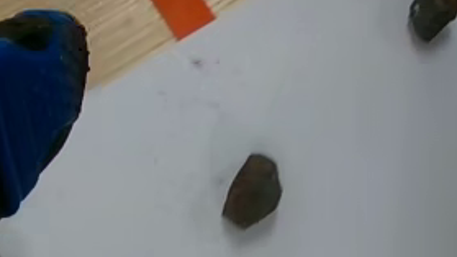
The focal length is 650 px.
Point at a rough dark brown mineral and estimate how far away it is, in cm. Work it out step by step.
Location: (253, 197)
Opposite edges: (236, 225), (274, 162)
Span in the image = √((274 − 236)² + (225 − 162)²) = 74 px
Real span ≈ 2.7 cm
Depth = focal length × real span ÷ span in the image = 650 × 2.7 ÷ 74 = 23.7 cm
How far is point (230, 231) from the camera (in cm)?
24.9
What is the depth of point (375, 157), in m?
0.264
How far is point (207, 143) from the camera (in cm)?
25.9
